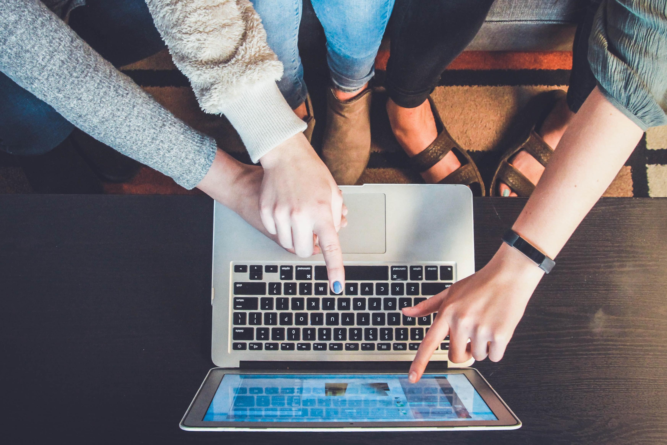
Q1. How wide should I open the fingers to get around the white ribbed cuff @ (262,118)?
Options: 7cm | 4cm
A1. 7cm

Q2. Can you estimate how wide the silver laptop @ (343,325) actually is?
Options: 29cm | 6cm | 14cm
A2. 29cm

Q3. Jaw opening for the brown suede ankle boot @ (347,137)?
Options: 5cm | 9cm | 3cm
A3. 9cm

